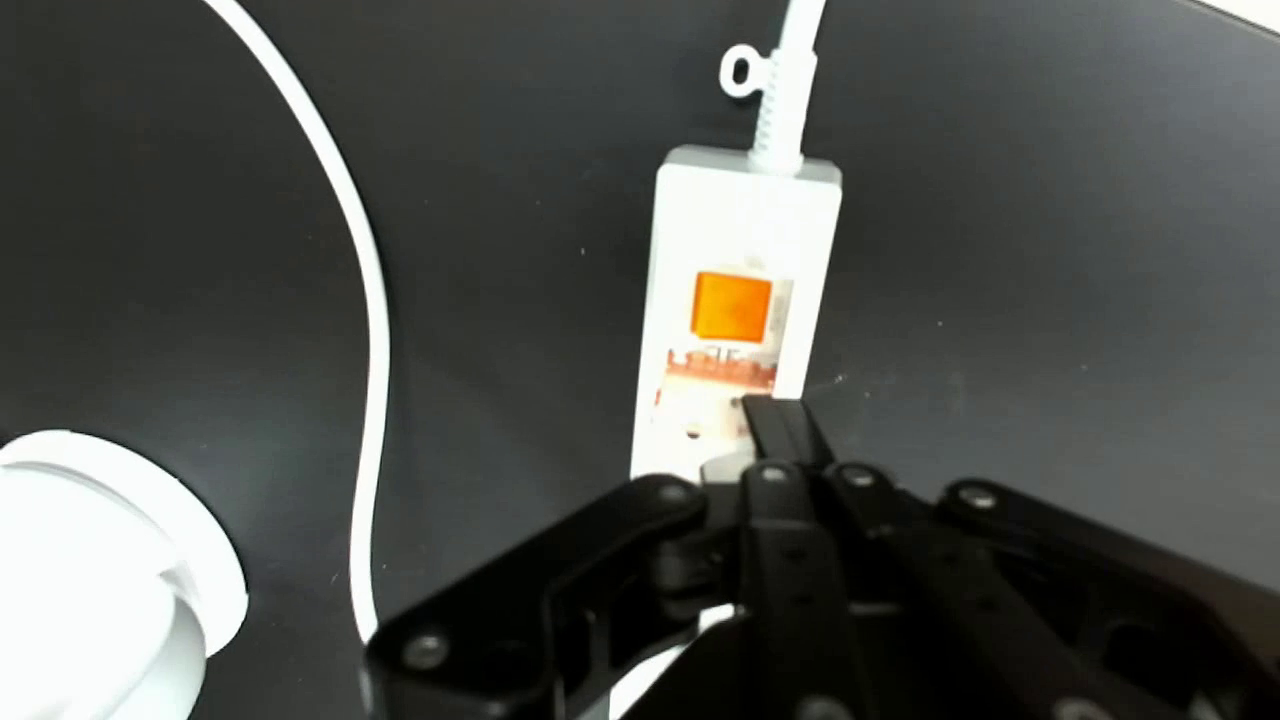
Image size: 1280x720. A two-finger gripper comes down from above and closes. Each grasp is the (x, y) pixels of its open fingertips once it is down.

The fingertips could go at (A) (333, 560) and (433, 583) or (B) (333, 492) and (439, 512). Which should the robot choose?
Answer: B

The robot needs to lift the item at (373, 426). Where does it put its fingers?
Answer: [[351, 435], [417, 447]]

